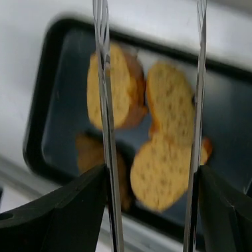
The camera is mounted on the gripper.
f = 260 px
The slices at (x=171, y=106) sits 30.3 cm from the camera.
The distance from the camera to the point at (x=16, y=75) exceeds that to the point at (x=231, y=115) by 12.7 cm.
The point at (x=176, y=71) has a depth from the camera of 32.3 cm.
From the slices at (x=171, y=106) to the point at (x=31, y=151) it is 24.4 cm.
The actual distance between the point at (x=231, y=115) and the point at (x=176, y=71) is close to 8.8 cm.
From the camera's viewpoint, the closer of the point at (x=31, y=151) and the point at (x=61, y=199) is the point at (x=61, y=199).
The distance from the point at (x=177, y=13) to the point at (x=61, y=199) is 29.7 cm.
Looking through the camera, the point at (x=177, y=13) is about 32.5 cm away.
